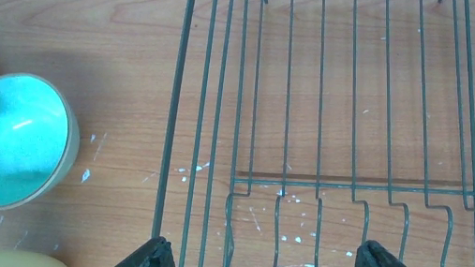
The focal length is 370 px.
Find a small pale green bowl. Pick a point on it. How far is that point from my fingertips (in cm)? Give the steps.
Where the fingertips would meet: at (265, 253), depth ≈ 9.6 cm
Small pale green bowl: at (13, 158), depth ≈ 35.3 cm
Ahead = object depth − fingertip depth = 35.3 − 9.6 = 25.7 cm
Right of the fingertips ≈ -24.1 cm
Down from the fingertips ≈ -0.3 cm
Straight-line distance = √(ahead² + right² + down²) = √(25.7² + (-24.1)² + (-0.3)²) = 35.2 cm
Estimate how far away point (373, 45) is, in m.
0.361
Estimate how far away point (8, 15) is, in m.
0.420
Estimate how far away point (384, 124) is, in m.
0.340
